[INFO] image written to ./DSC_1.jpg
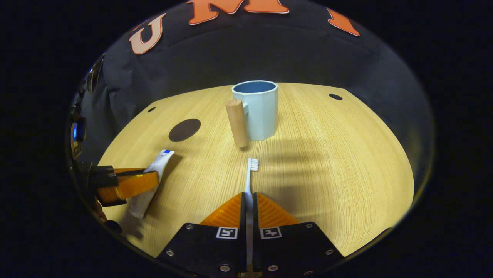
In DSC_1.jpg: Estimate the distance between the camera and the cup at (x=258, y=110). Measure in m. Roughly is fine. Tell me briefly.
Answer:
The camera is 0.17 m from the cup at (x=258, y=110).
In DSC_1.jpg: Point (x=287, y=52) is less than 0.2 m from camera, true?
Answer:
no
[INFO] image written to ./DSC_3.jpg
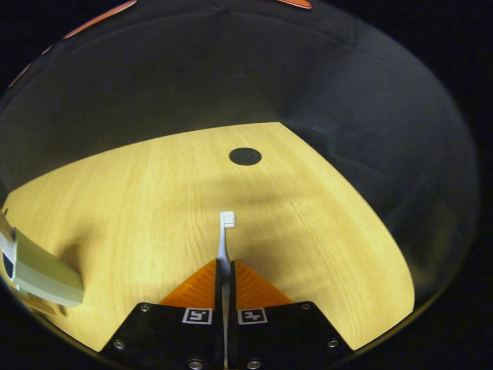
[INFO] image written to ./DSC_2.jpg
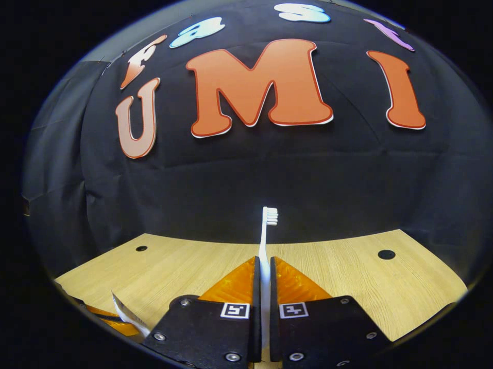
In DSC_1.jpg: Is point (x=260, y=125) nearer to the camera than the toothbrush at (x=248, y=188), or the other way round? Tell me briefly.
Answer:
Should be the toothbrush at (x=248, y=188).
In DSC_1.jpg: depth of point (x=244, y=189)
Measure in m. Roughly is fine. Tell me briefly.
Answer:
That's 0.15 m.
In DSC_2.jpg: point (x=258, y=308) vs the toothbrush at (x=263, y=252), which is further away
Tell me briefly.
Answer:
The farther one is the toothbrush at (x=263, y=252).
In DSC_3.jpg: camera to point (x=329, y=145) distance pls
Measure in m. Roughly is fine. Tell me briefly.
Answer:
0.36 m from the camera.
